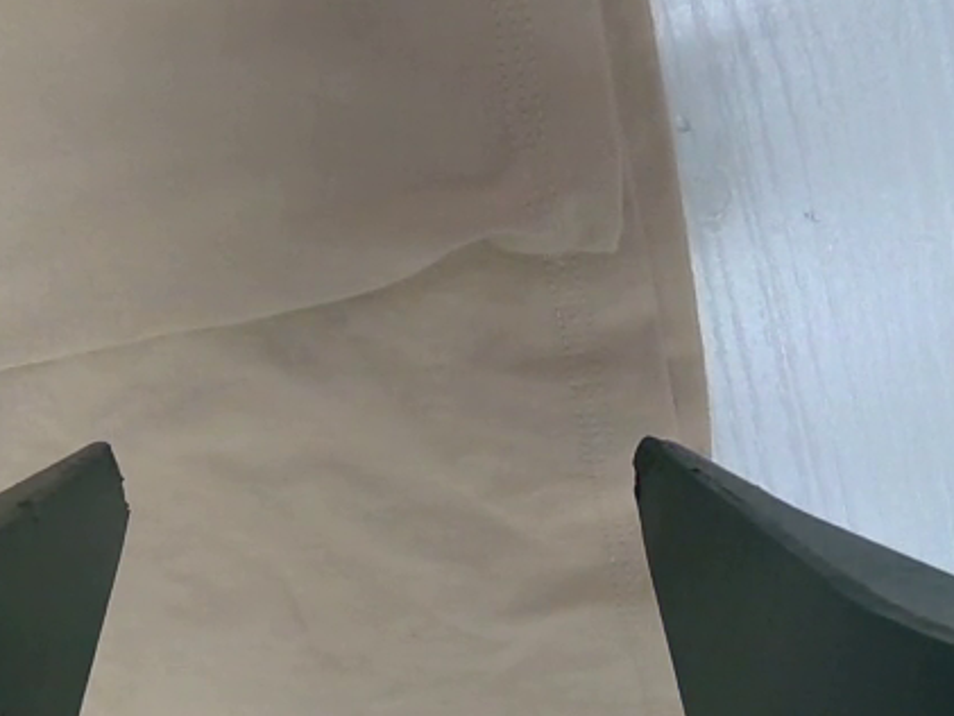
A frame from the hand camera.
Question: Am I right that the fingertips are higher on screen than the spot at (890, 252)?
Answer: No.

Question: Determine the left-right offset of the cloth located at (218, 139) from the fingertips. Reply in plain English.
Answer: Best guess: 3.9 cm to the left.

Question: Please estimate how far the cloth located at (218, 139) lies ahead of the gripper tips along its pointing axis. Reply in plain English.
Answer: Close to 8.9 cm.

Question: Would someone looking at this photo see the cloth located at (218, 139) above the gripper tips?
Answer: Yes.

